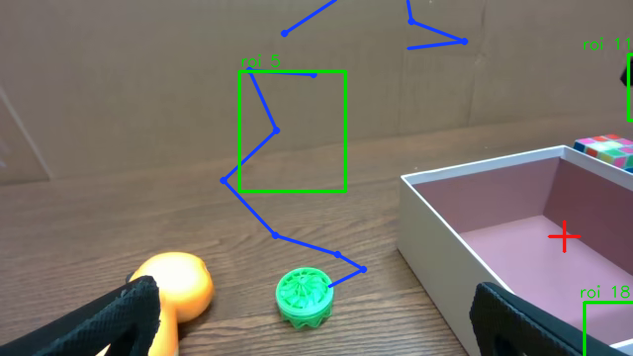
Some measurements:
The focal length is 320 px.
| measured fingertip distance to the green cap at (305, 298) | 19.2 cm |
